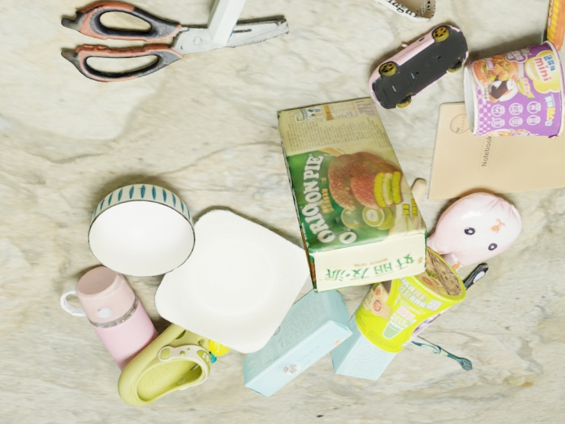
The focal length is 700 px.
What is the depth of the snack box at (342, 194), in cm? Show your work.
Edge pixels: (332, 102), (372, 284)
True size ≈ 19.6 cm
Apparent size = √((372 − 332)² + (284 − 102)²) = 186 px
Depth = focal length × true size / apparent size = 700 × 19.6 / 186 = 73.8 cm
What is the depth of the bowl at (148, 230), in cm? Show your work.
Edge pixels: (88, 232), (194, 232)
True size ≈ 12.4 cm
Apparent size = 194 − 88 = 106 px
Depth = focal length × true size / apparent size = 700 × 12.4 / 106 = 81.9 cm
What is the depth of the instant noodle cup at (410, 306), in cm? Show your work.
Edge pixels: (364, 336), (449, 265)
True size ≈ 14.6 cm
Apparent size = √((449 − 364)² + (336 − 265)²) = 111 px
Depth = focal length × true size / apparent size = 700 × 14.6 / 111 = 92.1 cm
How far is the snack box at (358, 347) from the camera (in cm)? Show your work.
Edge pixels: (389, 282), (335, 373)
True size ≈ 15.9 cm
Apparent size = √((389 − 335)² + (373 − 282)²) = 106 px
Depth = focal length × true size / apparent size = 700 × 15.9 / 106 = 105.0 cm
